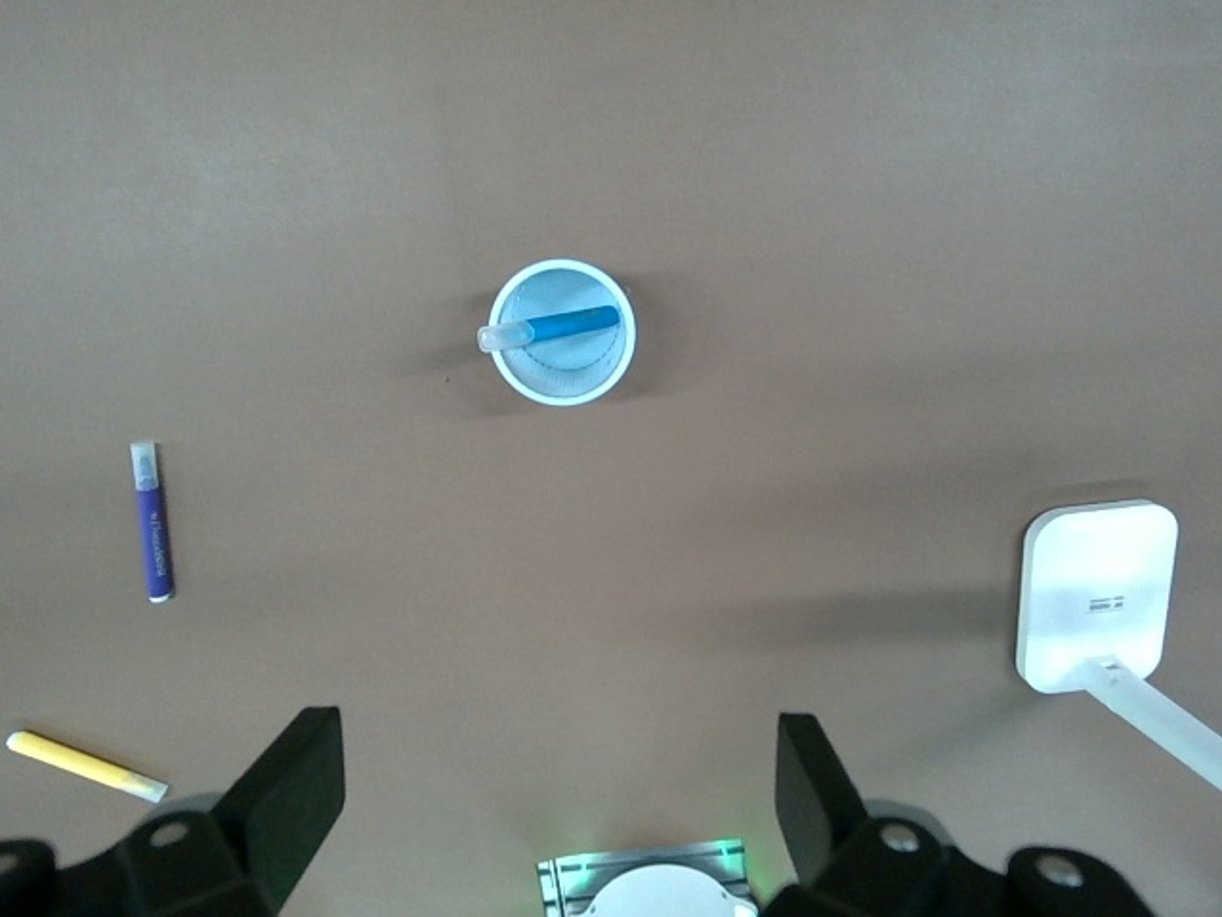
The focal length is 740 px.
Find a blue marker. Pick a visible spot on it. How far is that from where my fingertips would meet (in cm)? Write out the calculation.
Where the fingertips would meet: at (566, 730), depth ~ 16.4 cm
Blue marker: at (149, 505), depth ~ 57.1 cm
Forward = object depth - fingertip depth = 57.1 - 16.4 = 40.7 cm
Right of the fingertips ~ -35.2 cm
Down from the fingertips ~ -2.6 cm
Straight-line distance = sqrt(forward**2 + right**2 + down**2) = sqrt(40.7**2 + (-35.2)**2 + (-2.6)**2) = 53.9 cm
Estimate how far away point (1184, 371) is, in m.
0.571
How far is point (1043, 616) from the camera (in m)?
0.615
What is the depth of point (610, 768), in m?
0.661
